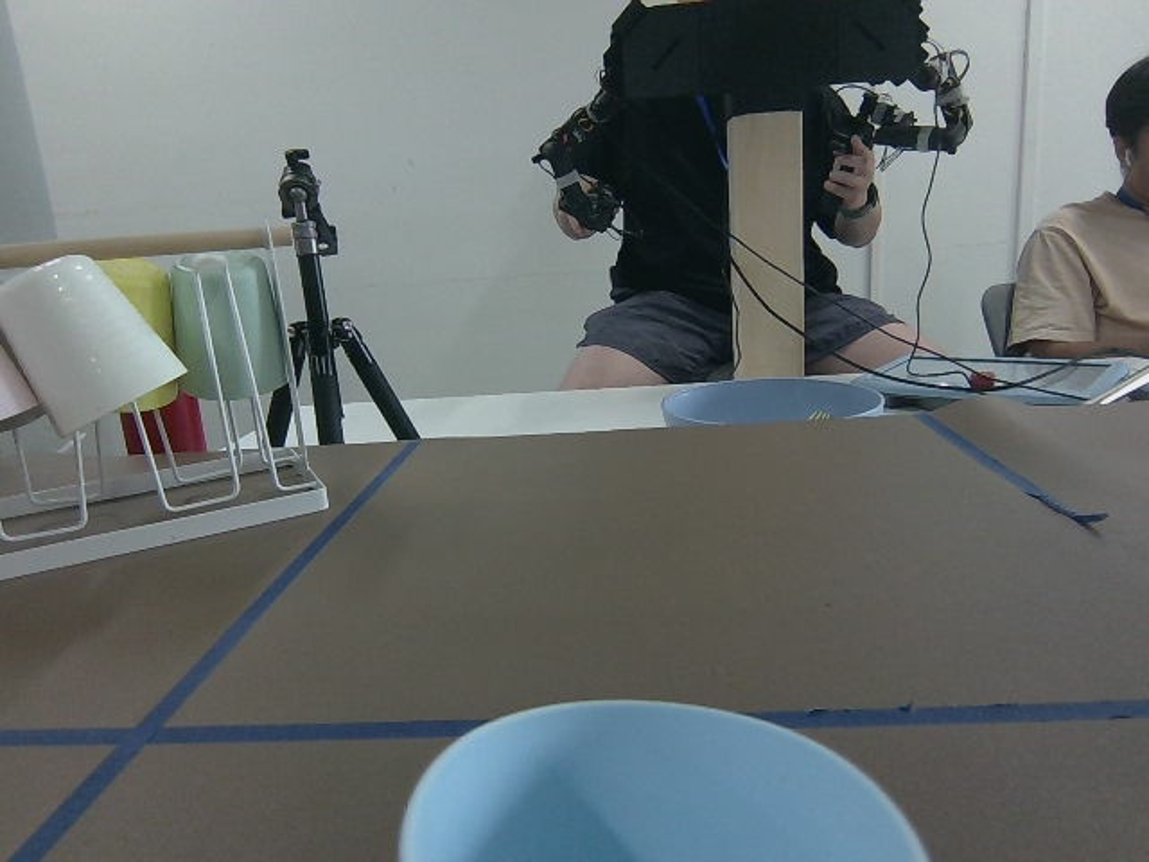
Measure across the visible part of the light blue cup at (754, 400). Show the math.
Physical span ≈ 19.6 cm
Edges: (662, 406), (879, 394)
Span in the image = √((879 - 662)² + (406 - 394)²) = 217 px
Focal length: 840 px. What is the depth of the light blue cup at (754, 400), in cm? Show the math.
Distance from the camera = focal length × physical span / span in the image = 840 × 19.6 / 217 = 75.9 cm
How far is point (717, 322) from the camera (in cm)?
151.2
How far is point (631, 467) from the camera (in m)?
0.57
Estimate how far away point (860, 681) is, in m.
0.30
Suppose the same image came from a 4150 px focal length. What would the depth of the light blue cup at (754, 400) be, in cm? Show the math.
Distance from the camera = focal length × physical span / span in the image = 4150 × 19.6 / 217 = 374.8 cm
